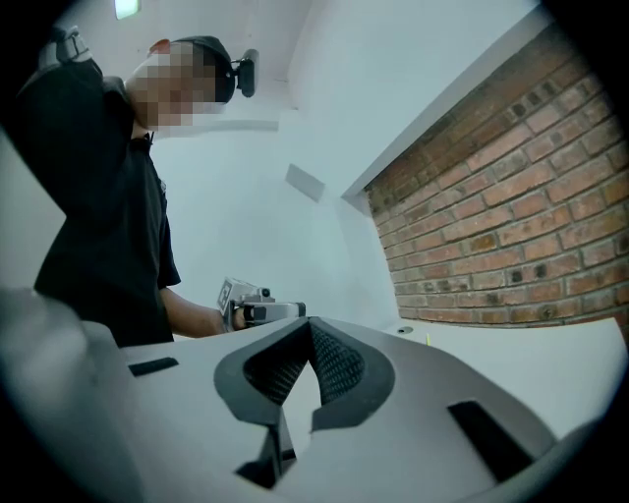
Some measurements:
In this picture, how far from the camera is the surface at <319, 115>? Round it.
72 centimeters
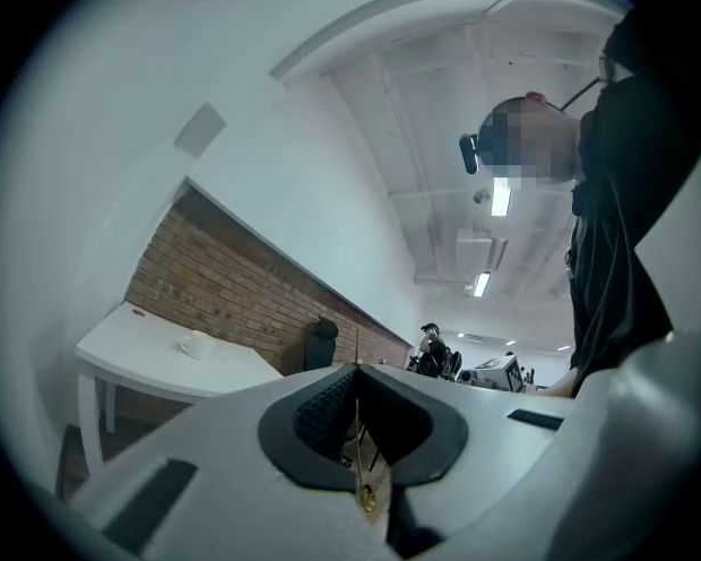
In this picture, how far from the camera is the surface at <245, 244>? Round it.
99 centimeters
